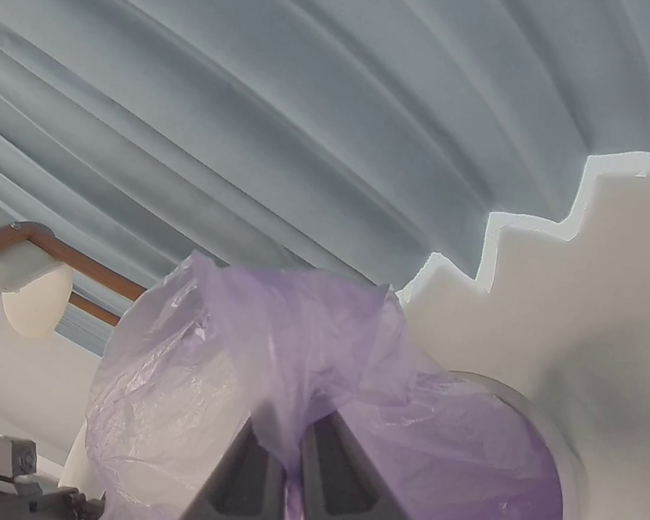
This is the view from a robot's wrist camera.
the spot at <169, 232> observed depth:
0.707 metres
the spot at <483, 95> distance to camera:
0.326 metres
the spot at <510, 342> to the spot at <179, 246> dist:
0.746 metres
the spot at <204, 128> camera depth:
0.444 metres
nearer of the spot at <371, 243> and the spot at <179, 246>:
The spot at <371, 243>
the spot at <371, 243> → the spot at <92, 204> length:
0.676 metres
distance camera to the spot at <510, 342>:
0.451 metres
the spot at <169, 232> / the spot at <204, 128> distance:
0.357 metres
